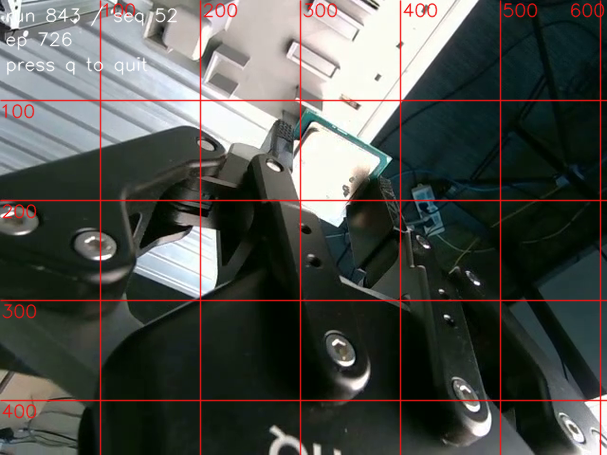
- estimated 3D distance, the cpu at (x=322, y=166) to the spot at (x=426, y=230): 58.9in.
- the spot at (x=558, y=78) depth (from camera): 47.2in.
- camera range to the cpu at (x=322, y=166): 5.8in.
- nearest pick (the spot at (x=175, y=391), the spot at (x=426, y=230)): The spot at (x=175, y=391).
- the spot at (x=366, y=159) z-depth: 5.8in.
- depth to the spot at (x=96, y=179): 3.1in.
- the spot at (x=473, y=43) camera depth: 45.5in.
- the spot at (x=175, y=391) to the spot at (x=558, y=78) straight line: 59.4in.
